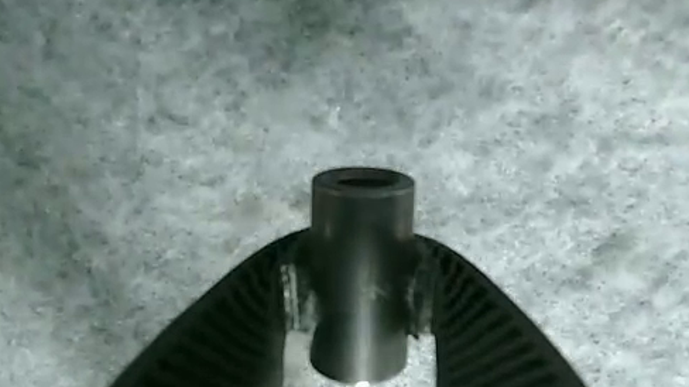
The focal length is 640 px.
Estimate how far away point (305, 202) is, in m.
0.181
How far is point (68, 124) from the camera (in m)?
0.173
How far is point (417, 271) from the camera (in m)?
0.115
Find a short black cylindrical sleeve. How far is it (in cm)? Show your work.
Pixel: (362, 243)
Edge pixels: (358, 168), (358, 382)
Span in the image = 382 − 168 = 214 px
Physical span ≈ 3.8 cm
Distance = focal length × physical span ÷ span in the image = 640 × 3.8 ÷ 214 = 11.4 cm
